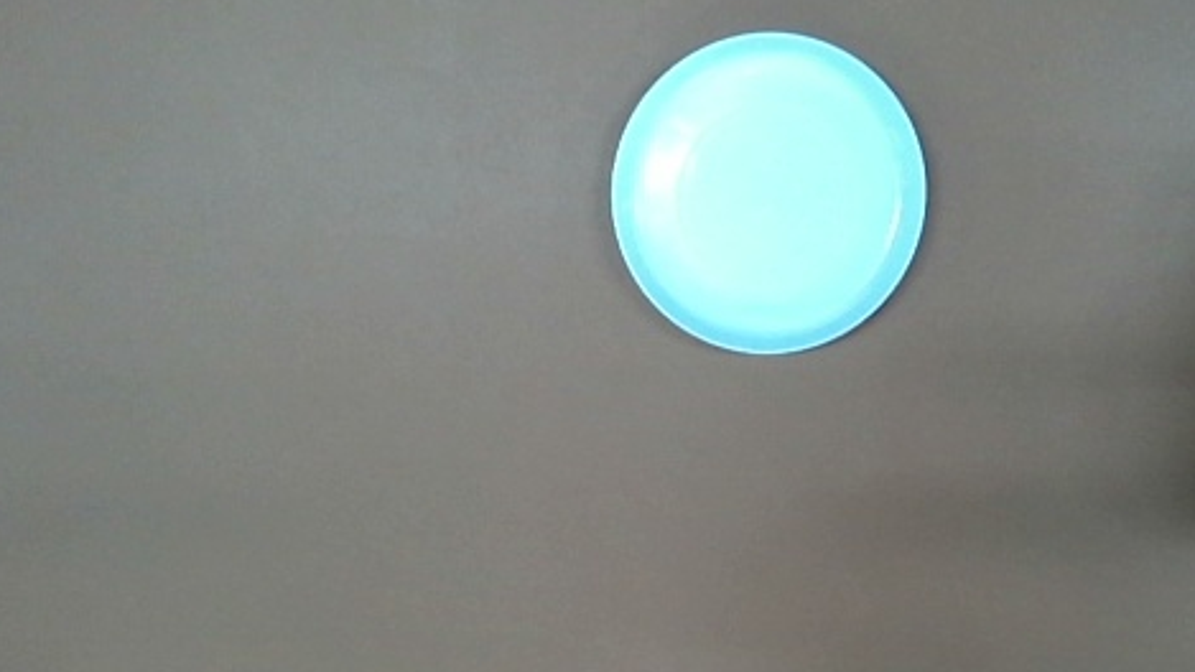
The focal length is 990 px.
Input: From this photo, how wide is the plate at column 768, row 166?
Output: 18.4 centimetres
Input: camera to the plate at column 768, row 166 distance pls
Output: 58.7 centimetres
